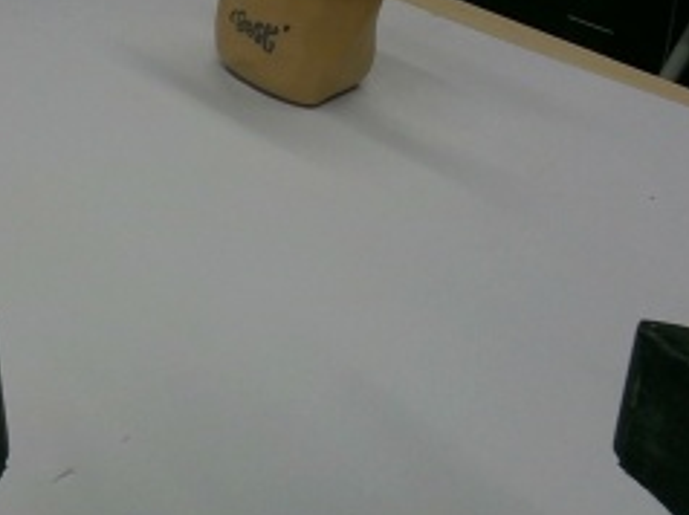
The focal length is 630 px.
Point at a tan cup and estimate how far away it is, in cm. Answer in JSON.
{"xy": [302, 24], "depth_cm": 29.0}
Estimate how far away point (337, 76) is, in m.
0.312
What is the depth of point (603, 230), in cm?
26.6
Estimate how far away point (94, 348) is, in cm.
20.0
